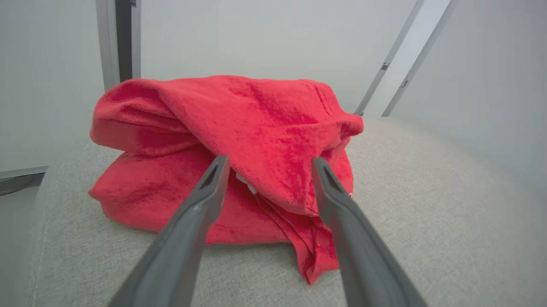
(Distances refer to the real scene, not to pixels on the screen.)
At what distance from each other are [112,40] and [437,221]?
2.168 feet

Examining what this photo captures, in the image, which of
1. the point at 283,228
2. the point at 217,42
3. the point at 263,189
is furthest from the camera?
the point at 217,42

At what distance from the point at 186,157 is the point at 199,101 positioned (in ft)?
0.163

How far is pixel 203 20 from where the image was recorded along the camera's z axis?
1.664 ft

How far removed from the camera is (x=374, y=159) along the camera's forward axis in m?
0.350

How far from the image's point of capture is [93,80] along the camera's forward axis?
45.2cm

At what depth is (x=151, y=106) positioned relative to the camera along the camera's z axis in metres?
0.132

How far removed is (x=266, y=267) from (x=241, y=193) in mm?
60

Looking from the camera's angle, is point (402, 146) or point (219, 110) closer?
point (219, 110)

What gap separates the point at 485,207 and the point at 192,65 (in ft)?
2.251

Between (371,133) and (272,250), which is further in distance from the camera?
(371,133)

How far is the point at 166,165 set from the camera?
0.508 ft

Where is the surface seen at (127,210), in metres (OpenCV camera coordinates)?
(-0.102, 0.042, 0.146)

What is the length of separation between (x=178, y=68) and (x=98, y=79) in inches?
7.08

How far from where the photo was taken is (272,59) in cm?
68.4

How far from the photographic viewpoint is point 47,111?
1.428 feet

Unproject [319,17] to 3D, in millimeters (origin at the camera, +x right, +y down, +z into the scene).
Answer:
(156, -445, 680)

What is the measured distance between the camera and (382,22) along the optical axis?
0.864 metres

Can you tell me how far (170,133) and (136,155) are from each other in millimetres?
37

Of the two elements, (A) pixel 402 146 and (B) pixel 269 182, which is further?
(A) pixel 402 146

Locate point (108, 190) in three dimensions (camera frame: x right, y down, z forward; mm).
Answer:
(-111, 26, 138)

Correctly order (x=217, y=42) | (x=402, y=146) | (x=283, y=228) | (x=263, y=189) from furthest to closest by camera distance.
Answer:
(x=217, y=42) > (x=402, y=146) > (x=283, y=228) > (x=263, y=189)

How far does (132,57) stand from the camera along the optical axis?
47.4 cm
